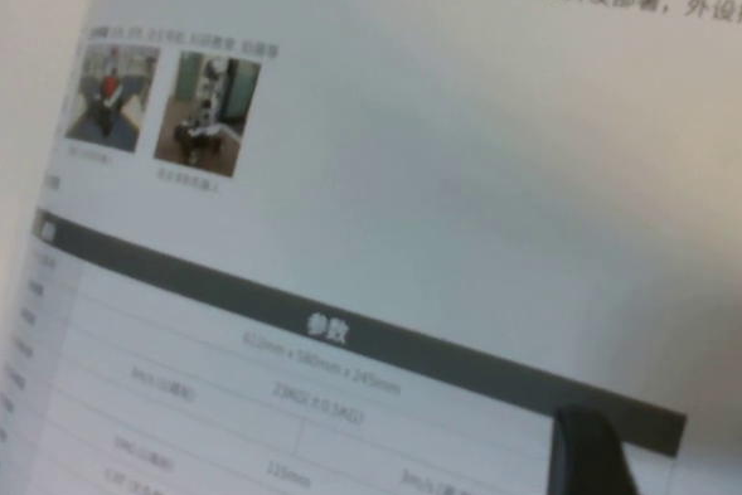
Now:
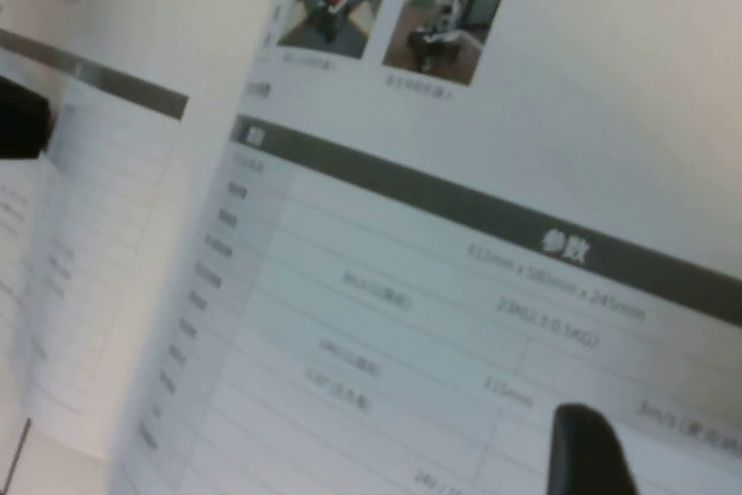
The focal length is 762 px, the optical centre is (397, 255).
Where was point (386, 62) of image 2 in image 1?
[156, 155]
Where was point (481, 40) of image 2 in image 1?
[239, 133]
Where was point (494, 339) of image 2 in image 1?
[272, 424]
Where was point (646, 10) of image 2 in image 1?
[378, 101]
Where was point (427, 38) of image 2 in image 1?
[191, 132]
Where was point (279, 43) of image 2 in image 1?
[66, 135]
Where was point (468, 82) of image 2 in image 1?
[230, 174]
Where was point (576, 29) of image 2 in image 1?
[320, 120]
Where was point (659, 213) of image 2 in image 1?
[404, 291]
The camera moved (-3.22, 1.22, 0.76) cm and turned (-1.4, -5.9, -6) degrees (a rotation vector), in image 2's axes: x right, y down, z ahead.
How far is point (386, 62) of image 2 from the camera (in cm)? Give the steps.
Match in image 1: (156, 155)
Lens distortion: small
With the camera's turn undone = (156, 155) rotated by (1.4, 5.9, 6) degrees = (251, 119)
Parallax in x = 251 - 386 = -135 px
Pixels from centre = 251 - 397 = -146 px
Depth = (focal length · move right - pixels from centre · move ahead) / parallax = (762 · (-3.22) - (-146) · 0.76) / (-135) = (-2453.64 - (-110.96)) / (-135) = -2342.68 / (-135) = 17.4 cm
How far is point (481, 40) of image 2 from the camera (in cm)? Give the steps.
Match in image 1: (239, 133)
Lens distortion: small
With the camera's turn undone = (239, 133) rotated by (1.4, 5.9, 6) degrees = (333, 104)
Parallax in x = 333 - 481 = -148 px
Pixels from centre = 333 - 397 = -64 px
Depth = (focal length · move right - pixels from centre · move ahead) / parallax = (762 · (-3.22) - (-64) · 0.76) / (-148) = (-2453.64 - (-48.64)) / (-148) = -2405 / (-148) = 16.2 cm
